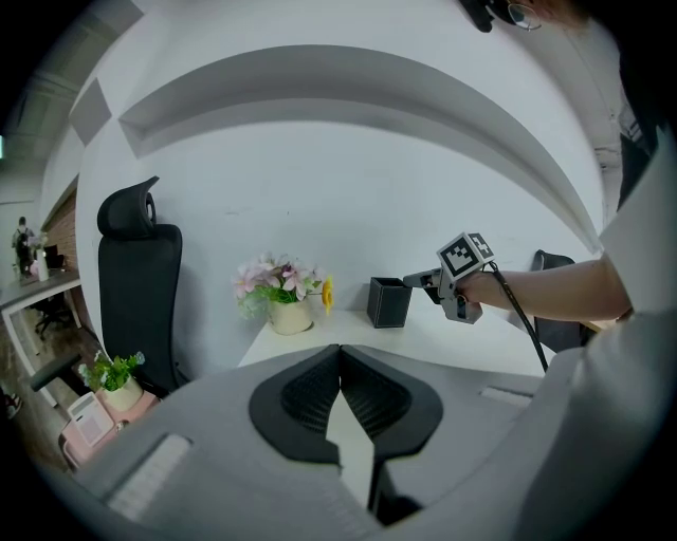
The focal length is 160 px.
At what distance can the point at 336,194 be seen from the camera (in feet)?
1.36

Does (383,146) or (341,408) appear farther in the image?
(383,146)

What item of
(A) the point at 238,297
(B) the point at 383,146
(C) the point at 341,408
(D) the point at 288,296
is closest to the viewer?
(C) the point at 341,408

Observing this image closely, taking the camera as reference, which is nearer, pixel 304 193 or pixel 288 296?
pixel 288 296

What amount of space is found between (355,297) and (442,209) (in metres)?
0.40

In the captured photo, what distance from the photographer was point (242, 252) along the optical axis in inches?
16.89

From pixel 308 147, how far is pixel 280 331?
490mm

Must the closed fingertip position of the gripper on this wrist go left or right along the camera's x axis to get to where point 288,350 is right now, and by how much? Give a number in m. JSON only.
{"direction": "left", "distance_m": 0.111}

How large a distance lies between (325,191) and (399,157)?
0.25 m

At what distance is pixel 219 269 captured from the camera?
433 mm

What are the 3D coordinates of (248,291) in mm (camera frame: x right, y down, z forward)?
(-169, 41, 273)

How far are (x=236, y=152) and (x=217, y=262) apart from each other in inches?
13.43

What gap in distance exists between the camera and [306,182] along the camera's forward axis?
40.2 centimetres

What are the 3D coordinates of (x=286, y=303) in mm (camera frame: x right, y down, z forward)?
(-115, 77, 335)

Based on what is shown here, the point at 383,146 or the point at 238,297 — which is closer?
the point at 238,297

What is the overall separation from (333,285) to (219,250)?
36.9cm

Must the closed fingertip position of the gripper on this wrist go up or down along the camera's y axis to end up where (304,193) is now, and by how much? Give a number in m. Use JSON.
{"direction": "up", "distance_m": 0.260}

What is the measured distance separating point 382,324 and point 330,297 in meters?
0.16

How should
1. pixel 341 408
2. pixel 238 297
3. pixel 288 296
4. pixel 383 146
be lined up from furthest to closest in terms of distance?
1. pixel 383 146
2. pixel 288 296
3. pixel 238 297
4. pixel 341 408

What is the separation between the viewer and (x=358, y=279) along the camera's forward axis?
0.47 meters

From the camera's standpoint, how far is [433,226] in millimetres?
452

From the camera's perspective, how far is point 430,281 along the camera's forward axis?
302 millimetres

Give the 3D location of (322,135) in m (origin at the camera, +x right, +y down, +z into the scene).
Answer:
(-0.047, -0.379, 0.374)

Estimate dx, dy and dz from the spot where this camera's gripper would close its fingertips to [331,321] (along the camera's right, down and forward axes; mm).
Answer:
(-27, 90, 310)

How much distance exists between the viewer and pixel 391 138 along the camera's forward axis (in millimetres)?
386

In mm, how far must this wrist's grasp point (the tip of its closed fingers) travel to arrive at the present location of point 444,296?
251

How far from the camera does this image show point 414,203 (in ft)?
1.42
